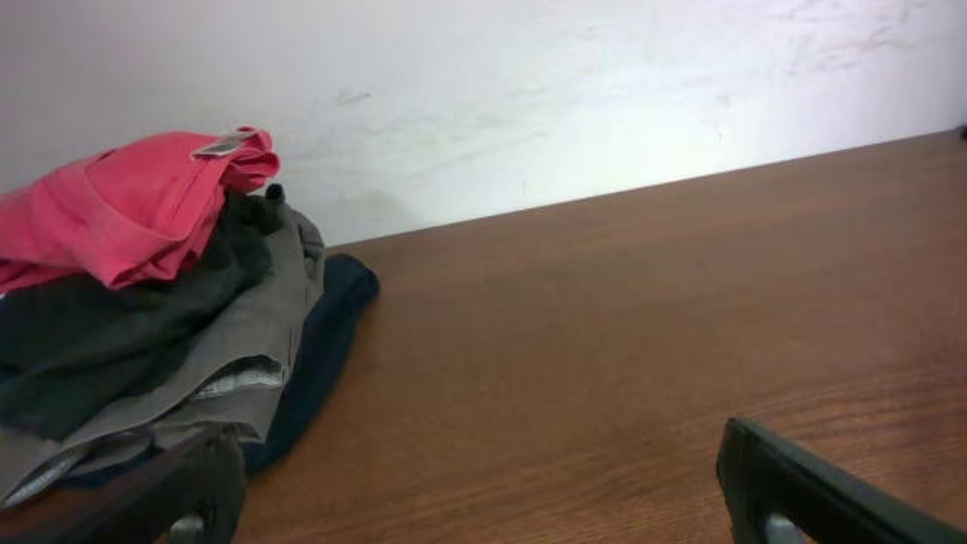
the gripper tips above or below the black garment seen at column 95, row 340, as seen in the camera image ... below
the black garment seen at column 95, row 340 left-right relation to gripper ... left
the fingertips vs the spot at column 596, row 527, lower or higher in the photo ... higher
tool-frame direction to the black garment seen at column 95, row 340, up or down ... down
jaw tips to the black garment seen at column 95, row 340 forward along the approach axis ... 0.164 m
